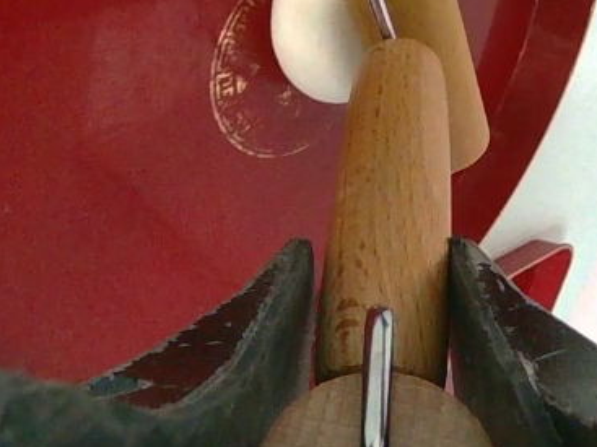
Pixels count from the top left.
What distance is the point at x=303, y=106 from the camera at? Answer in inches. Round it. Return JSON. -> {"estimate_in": 10}
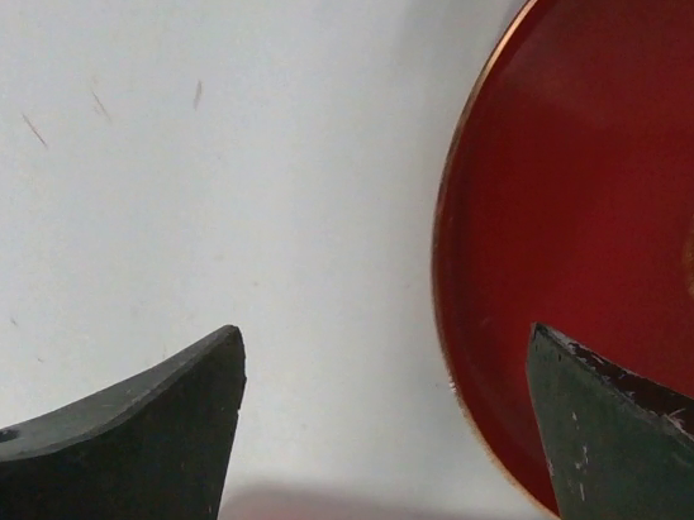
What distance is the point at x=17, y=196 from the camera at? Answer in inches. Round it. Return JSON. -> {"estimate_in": 9}
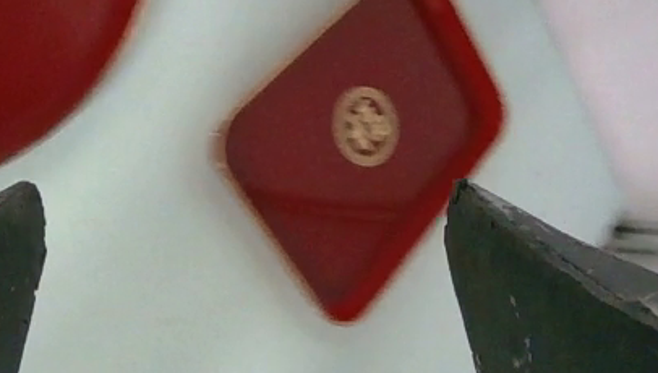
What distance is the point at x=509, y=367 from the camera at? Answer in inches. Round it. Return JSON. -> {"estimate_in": 5}
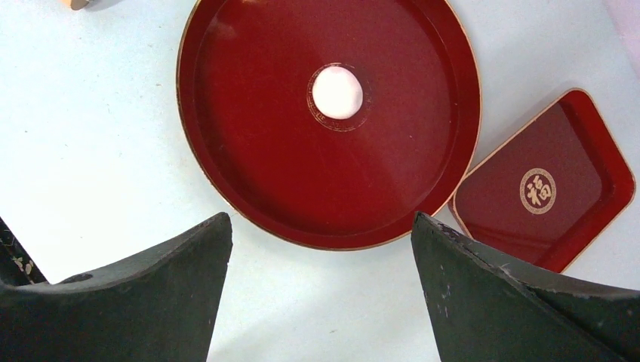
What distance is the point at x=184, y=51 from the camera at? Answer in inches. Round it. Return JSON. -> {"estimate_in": 11}
